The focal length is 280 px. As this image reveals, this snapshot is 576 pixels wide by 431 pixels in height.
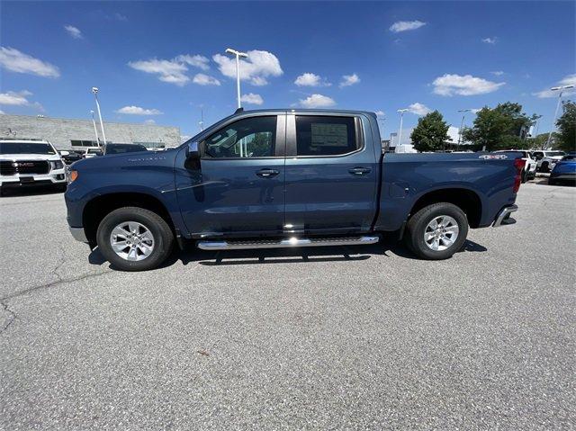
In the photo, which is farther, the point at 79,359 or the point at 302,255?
the point at 302,255

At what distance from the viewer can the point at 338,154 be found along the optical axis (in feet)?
11.9

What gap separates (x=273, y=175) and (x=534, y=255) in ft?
13.6

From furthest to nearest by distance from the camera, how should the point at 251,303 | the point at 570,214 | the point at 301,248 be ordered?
the point at 570,214
the point at 301,248
the point at 251,303

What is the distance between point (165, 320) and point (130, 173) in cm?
184

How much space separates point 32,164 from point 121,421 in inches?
445

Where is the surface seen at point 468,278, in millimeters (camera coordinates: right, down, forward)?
(2237, 781, 3484)

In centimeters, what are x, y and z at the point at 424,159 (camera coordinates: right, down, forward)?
(180, -74, 372)

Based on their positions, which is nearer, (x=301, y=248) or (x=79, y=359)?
(x=79, y=359)

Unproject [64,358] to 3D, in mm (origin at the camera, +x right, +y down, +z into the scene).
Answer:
(-1745, 1117, 2193)

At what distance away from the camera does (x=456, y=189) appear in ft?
12.8

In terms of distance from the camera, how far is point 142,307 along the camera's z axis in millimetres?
2885

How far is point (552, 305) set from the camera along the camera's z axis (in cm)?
290

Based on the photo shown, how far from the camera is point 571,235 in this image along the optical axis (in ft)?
17.7

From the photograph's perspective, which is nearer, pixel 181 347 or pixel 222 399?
pixel 222 399

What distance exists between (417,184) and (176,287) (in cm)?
329

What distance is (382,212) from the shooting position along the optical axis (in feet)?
12.4

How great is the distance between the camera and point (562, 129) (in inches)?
944

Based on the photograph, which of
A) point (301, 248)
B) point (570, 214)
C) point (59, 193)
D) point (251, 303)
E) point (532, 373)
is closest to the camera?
point (532, 373)

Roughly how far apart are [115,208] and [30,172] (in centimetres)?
872

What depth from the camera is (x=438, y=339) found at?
2387 mm

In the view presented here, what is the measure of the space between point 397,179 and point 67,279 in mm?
4385

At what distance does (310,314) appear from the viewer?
108 inches
